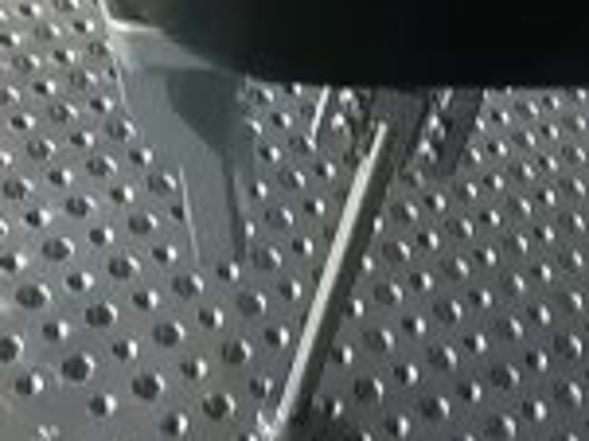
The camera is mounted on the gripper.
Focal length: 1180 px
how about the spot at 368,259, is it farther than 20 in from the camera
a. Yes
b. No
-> b
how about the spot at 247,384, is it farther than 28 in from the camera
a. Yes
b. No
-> b
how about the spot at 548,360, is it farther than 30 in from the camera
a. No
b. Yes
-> a
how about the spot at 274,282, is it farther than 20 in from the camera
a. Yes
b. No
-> b
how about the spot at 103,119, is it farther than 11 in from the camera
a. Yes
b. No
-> a
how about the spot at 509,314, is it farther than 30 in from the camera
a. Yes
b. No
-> b
